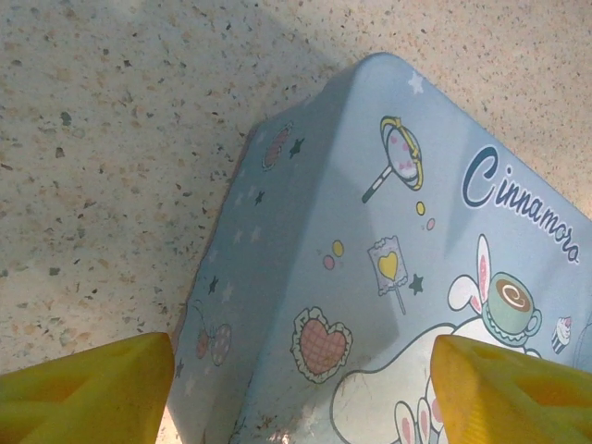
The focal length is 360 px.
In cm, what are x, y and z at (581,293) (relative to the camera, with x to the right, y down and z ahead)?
(12.3, 3.1, 15.4)

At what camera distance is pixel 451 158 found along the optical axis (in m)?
0.108

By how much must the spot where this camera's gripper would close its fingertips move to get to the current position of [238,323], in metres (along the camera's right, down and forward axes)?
(-0.017, -0.007, 0.003)

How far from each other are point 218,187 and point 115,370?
9.1 cm

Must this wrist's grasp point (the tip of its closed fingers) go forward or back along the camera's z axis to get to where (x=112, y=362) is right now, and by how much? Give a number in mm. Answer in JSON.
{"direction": "back", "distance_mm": 20}

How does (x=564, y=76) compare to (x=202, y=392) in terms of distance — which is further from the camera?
(x=564, y=76)

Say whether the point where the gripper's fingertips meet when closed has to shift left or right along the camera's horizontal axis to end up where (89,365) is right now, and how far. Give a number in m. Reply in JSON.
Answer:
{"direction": "left", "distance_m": 0.043}

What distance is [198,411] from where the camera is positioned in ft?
0.316

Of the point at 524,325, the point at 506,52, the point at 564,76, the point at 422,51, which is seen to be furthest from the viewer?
the point at 564,76

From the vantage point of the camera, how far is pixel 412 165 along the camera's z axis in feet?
0.328

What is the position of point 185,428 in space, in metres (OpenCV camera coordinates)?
(-0.031, 0.058, 0.099)

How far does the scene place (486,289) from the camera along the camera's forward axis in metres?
0.118

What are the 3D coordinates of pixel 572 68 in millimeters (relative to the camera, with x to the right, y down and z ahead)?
(237, -131, 306)

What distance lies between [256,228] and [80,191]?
2.59 inches

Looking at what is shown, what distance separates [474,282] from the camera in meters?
0.115

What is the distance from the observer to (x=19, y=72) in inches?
4.54

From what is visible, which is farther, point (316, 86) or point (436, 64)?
point (436, 64)

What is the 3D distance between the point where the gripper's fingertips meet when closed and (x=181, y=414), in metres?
0.043

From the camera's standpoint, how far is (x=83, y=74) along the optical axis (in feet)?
0.408

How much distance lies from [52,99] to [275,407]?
120mm

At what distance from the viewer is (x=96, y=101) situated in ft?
0.414

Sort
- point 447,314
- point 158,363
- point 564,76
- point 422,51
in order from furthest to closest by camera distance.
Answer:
point 564,76, point 422,51, point 447,314, point 158,363

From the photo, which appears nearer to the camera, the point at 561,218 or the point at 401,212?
the point at 401,212

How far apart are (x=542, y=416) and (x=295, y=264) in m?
0.052

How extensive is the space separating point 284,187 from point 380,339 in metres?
0.049

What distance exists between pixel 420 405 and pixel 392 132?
78 mm

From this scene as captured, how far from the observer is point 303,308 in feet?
0.276
